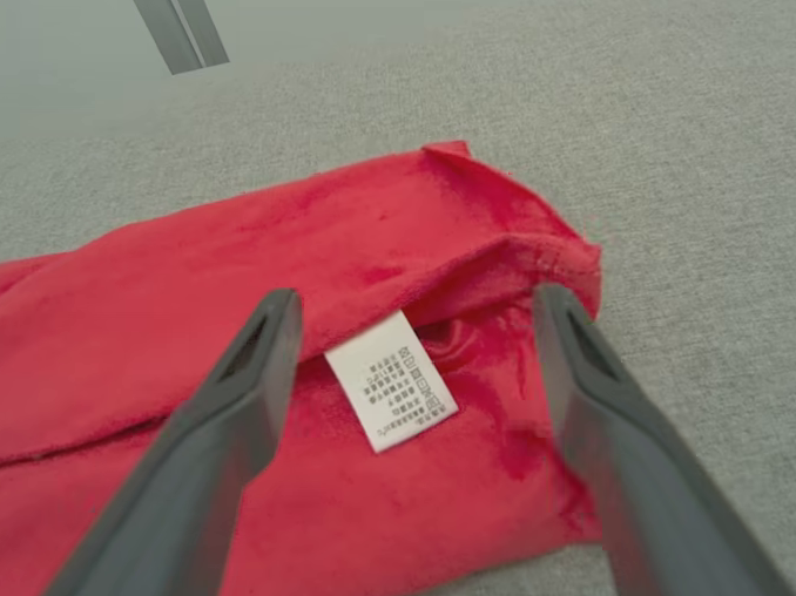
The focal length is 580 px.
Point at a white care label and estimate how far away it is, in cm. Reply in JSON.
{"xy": [382, 366], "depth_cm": 16.0}
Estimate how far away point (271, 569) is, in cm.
14.2
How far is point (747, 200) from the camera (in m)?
0.21
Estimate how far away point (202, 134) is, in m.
0.32
